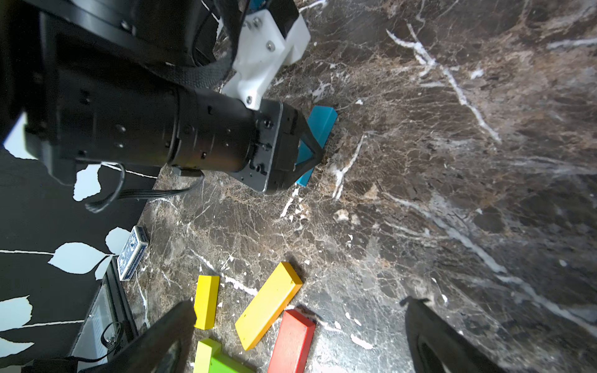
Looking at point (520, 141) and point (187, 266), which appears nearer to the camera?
point (520, 141)

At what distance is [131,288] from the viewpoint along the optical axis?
44.4 centimetres

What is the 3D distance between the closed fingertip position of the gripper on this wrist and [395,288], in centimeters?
11.3

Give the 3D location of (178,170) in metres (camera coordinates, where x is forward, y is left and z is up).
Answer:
(0.145, 0.081, 0.014)

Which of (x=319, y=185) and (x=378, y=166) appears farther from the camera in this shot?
(x=319, y=185)

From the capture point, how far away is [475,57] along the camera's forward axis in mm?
181

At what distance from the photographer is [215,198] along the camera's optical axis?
0.35 metres

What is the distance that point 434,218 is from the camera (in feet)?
0.55

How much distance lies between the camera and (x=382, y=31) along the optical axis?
0.802 ft

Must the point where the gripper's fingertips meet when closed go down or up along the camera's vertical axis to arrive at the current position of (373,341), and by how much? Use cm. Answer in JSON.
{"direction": "down", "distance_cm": 6.3}

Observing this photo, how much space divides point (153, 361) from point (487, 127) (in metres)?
0.24

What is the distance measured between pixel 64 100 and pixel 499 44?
29.2 cm

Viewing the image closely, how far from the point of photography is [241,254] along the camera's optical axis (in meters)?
0.28

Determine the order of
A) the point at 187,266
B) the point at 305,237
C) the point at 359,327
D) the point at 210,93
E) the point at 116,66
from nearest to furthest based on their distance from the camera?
the point at 116,66 → the point at 210,93 → the point at 359,327 → the point at 305,237 → the point at 187,266

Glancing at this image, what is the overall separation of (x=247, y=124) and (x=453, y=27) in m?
0.21

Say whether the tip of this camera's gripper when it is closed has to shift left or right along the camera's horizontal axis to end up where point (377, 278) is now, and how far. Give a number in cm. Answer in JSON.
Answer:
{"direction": "right", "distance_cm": 7.0}

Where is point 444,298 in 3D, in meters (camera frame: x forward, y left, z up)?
(0.151, -0.108, -0.072)

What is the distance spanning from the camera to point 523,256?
0.442ft

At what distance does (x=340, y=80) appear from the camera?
0.26 metres

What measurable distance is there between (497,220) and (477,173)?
35 mm

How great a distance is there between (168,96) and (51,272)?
2.155ft

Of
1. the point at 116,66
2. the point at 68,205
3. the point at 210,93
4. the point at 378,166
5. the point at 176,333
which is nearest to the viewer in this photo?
the point at 176,333

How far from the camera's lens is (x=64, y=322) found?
523 mm

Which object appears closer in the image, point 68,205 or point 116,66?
point 116,66

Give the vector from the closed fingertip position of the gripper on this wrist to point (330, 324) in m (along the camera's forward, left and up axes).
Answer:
(0.097, -0.032, -0.063)

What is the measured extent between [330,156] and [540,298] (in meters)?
0.18

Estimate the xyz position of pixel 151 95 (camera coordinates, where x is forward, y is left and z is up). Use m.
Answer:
(0.114, 0.078, 0.049)
